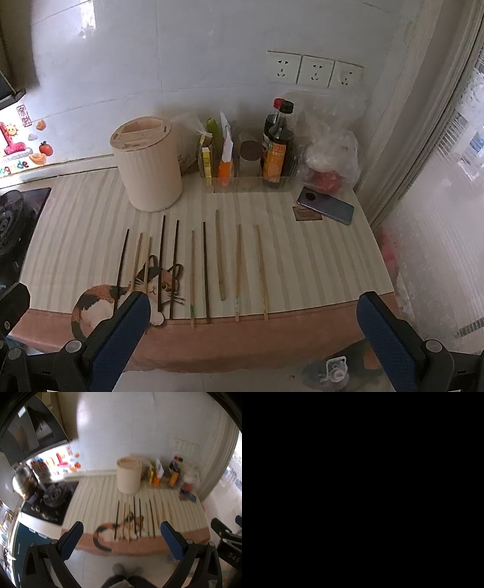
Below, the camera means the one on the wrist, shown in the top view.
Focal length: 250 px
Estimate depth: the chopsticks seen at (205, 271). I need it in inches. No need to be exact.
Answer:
19 in.
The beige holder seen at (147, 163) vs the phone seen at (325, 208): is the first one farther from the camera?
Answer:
No.
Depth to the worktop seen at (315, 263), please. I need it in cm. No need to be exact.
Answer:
49 cm.
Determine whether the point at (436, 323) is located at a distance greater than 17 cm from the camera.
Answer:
Yes.
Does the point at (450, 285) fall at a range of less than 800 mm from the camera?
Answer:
Yes.
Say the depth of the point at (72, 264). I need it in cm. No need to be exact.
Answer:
46 cm.
